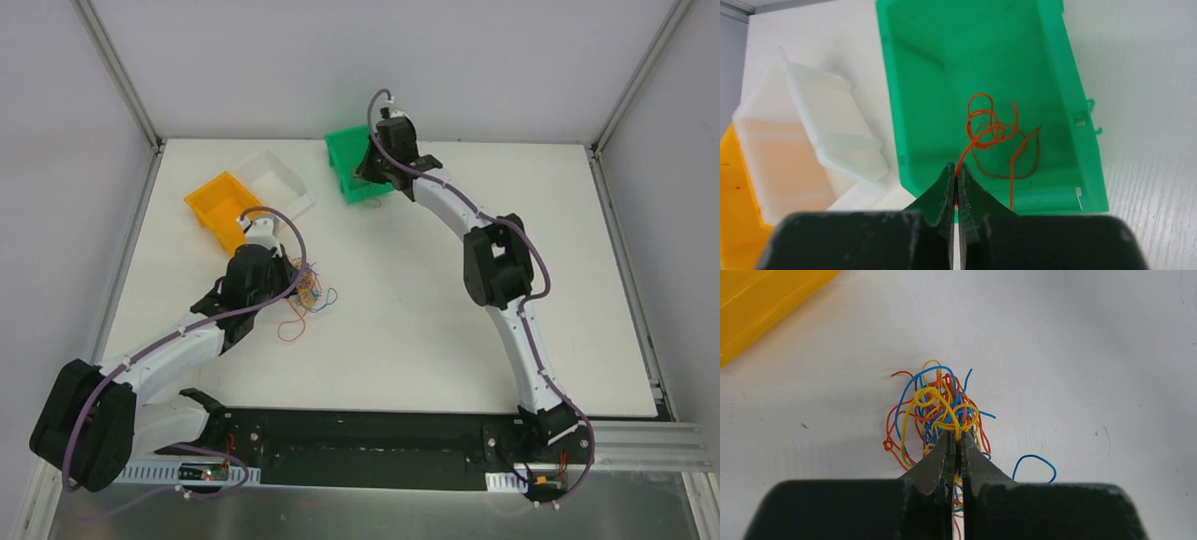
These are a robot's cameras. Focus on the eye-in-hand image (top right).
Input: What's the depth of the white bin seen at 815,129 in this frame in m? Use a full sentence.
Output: Judging by eye, the white bin seen at 815,129 is 0.216 meters from the camera.
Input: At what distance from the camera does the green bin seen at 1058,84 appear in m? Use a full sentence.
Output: The distance from the camera to the green bin seen at 1058,84 is 0.125 meters.
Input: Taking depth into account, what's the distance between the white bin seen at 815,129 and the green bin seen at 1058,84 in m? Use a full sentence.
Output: The straight-line distance between the white bin seen at 815,129 and the green bin seen at 1058,84 is 0.202 meters.
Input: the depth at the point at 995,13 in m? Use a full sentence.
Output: The point at 995,13 sits 0.208 meters from the camera.
